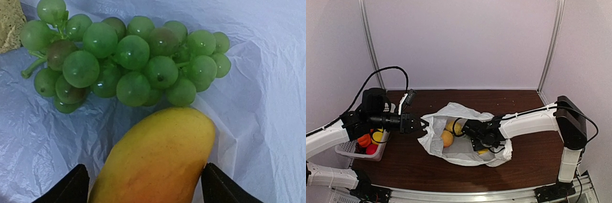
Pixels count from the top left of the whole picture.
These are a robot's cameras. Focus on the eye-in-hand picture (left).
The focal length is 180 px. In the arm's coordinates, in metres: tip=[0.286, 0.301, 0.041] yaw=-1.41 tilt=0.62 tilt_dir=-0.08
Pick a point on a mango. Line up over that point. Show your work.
Mango: pixel (156, 151)
Going straight down, the gripper lands at: (145, 175)
Error right in the image ≈ 0.004 m
Error up in the image ≈ 0.018 m
Image right, in the arm's axes = (cos(yaw), sin(yaw)) = (cos(-1.41), sin(-1.41)) = (0.160, -0.987)
Image up, in the arm's axes = (-sin(yaw), cos(yaw)) = (0.987, 0.160)
Move = error right × image right + error up × image up = 0.004 × (0.160, -0.987) + 0.018 × (0.987, 0.160) = (0.018, -0.001) m
Target = tip + move = (0.286, 0.301) + (0.018, -0.001) = (0.304, 0.300) m
Length of the move = √(0.018² + (-0.001)²) = 0.018 m
Lined up before moving (within 0.02 m)? 0.018 < 0.02, so yes
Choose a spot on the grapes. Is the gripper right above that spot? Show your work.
Grapes: pixel (130, 61)
Going straight down, the gripper lands at: (145, 175)
Error right in the image ≈ -0.009 m
Error up in the image ≈ 0.063 m
Image right, in the arm's axes = (cos(yaw), sin(yaw)) = (cos(-1.41), sin(-1.41)) = (0.160, -0.987)
Image up, in the arm's axes = (-sin(yaw), cos(yaw)) = (0.987, 0.160)
Move = error right × image right + error up × image up = -0.009 × (0.160, -0.987) + 0.063 × (0.987, 0.160) = (0.061, 0.019) m
Target = tip + move = (0.286, 0.301) + (0.061, 0.019) = (0.347, 0.320) m
Length of the move = √(0.061² + 0.019²) = 0.064 m
Lined up (within 0.02 m)? 0.064 ≥ 0.02, so no
